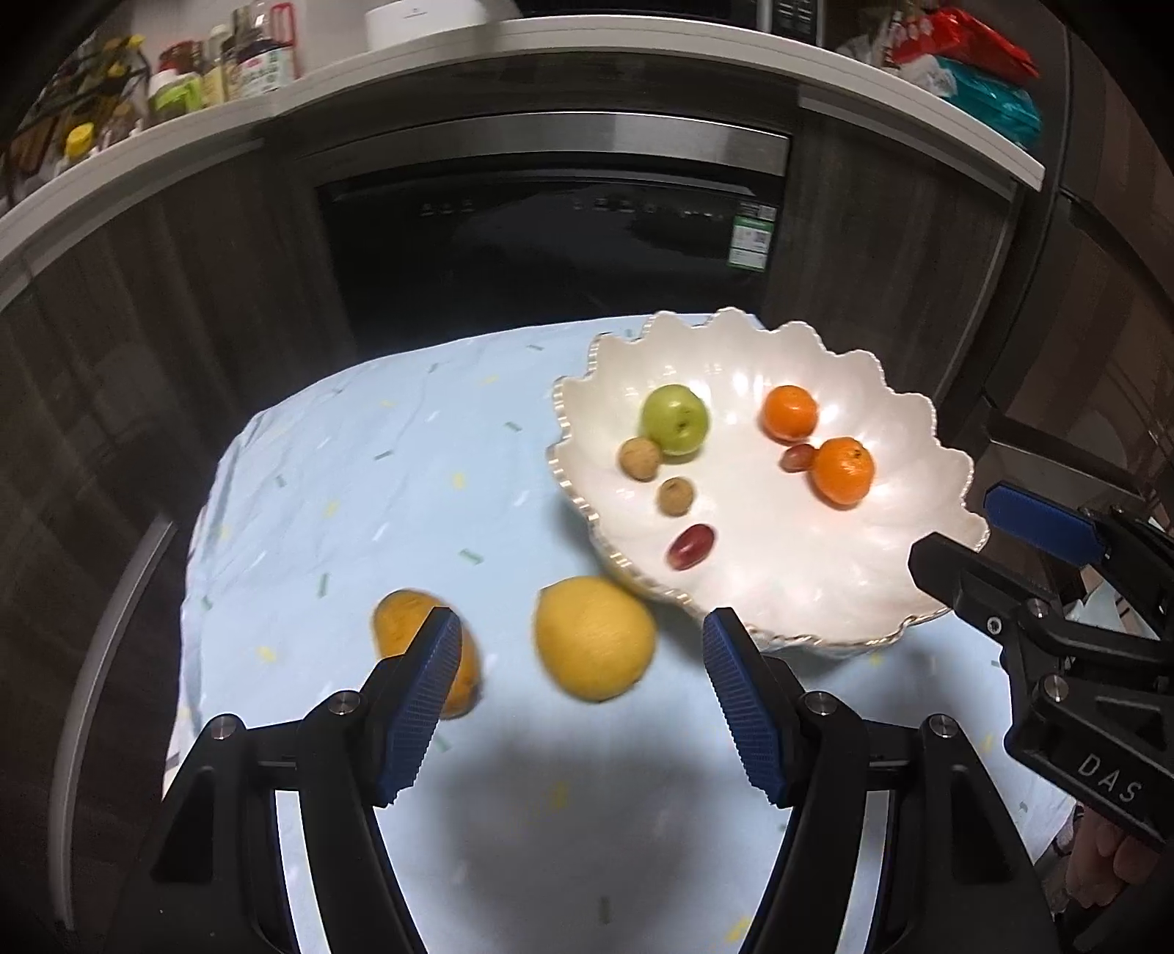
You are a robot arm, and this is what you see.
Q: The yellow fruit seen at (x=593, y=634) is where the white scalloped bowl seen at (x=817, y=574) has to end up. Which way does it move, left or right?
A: Left.
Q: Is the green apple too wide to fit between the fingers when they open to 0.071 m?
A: No.
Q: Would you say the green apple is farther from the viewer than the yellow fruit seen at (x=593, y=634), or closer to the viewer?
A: Farther.
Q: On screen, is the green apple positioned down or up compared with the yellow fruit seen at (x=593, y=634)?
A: Up.
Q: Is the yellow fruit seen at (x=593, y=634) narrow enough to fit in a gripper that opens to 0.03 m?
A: No.
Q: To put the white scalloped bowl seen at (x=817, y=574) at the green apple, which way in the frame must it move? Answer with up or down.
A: Up.
